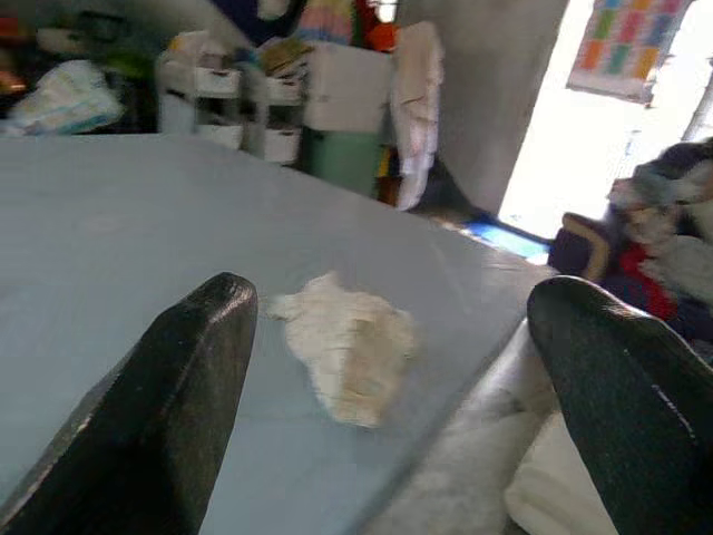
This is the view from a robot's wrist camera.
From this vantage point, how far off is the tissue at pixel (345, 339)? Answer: Roughly 27.0 centimeters.
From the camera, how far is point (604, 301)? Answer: Looks like 8.4 centimeters.
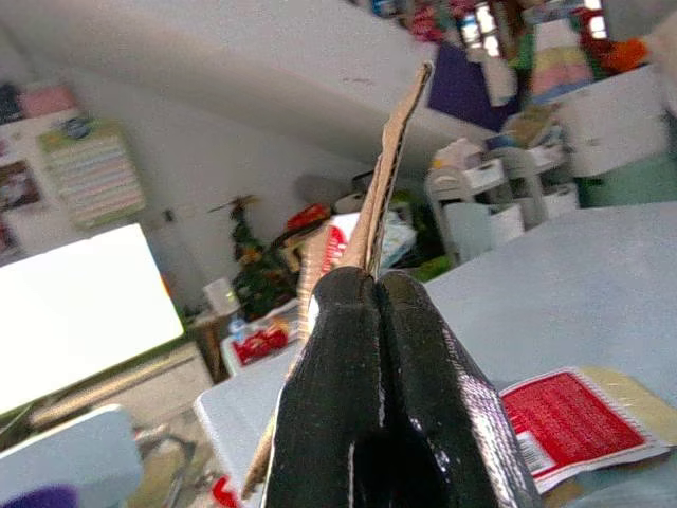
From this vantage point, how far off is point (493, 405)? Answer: Roughly 6.3 centimeters.
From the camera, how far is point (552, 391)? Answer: Looks like 29.5 centimeters.
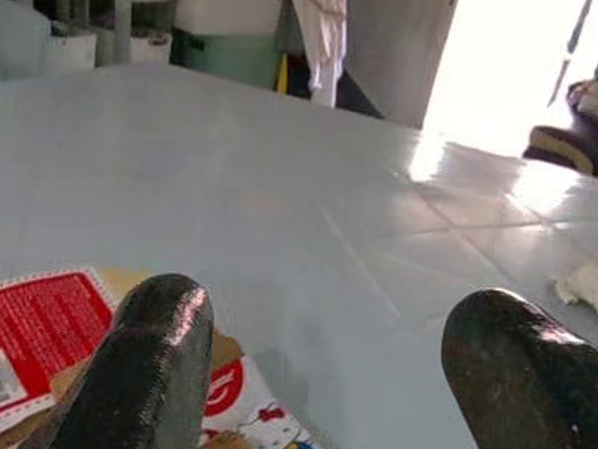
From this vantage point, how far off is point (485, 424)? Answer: Roughly 9.1 centimeters.
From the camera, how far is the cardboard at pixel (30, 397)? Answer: Looks like 24.1 centimeters.
